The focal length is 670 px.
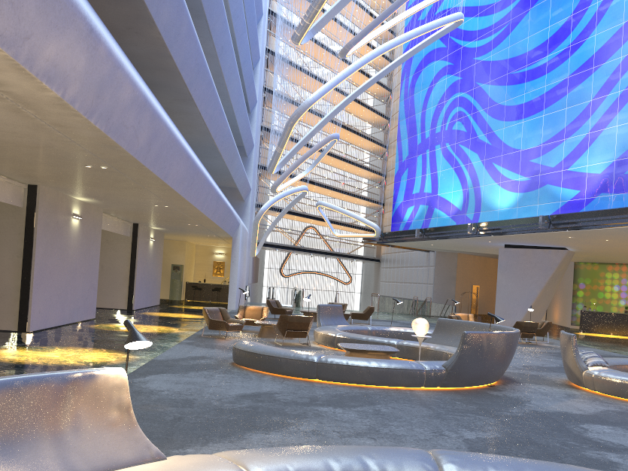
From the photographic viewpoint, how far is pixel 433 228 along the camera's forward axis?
33.6 metres

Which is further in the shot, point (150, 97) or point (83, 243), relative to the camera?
point (83, 243)

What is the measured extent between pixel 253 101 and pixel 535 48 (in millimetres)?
15593

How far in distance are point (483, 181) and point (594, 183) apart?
7.43m

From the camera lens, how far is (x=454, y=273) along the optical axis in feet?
152

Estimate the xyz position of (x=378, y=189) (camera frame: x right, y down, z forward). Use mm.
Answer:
(5777, -4042, 60088)

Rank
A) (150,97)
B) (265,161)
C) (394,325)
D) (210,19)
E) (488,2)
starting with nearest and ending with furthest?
(150,97) < (210,19) < (394,325) < (488,2) < (265,161)

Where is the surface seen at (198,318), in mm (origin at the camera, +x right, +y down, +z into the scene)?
(-4193, 3009, 23919)

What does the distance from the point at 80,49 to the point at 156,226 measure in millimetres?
21075

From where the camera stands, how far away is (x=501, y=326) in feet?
44.4

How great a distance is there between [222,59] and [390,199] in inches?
1490

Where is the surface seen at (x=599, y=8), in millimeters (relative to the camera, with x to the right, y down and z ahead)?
(11021, -8747, 26549)

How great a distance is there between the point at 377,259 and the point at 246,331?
41062mm

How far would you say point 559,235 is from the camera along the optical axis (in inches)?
1099

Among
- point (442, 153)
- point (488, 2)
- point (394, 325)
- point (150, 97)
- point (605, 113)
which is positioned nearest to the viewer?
point (150, 97)

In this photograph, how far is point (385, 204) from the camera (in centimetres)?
6053

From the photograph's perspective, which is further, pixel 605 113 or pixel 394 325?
pixel 394 325

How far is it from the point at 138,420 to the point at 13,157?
6637mm

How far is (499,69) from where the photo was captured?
106 feet

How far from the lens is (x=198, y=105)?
1775cm

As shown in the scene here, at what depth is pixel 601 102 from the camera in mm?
25893

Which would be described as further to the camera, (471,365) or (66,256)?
(66,256)

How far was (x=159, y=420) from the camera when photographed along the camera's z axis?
7.18 meters
